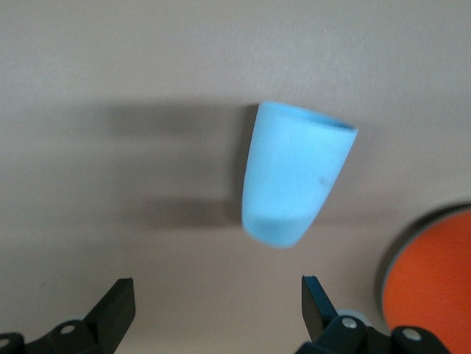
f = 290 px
[request] Is 6.8 cm more than the distance from the fingertips to the cup located at (294, 181)? Answer in JSON.
[reply] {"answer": false}
[request] Going 3 cm along the direction the fingers point: short of the orange can located at (434, 283) still? Answer in JSON.
[reply] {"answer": true}
[request] Shift the hand to face the orange can located at (434, 283): how much over and up or down in centimetres? Answer in JSON. Use signs: + is right and up.
[reply] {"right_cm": 16.8, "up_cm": -3.1}
